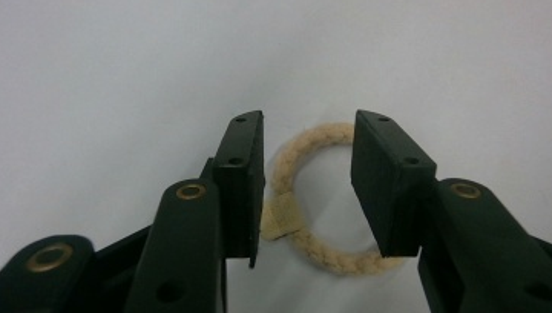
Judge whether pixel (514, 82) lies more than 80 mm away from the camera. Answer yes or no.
yes
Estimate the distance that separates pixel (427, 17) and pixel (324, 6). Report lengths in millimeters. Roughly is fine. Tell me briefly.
I get 44 mm.
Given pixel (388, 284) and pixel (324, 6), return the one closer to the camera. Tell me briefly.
Pixel (388, 284).
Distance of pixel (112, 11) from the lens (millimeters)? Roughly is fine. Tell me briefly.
The camera is 152 mm from pixel (112, 11).
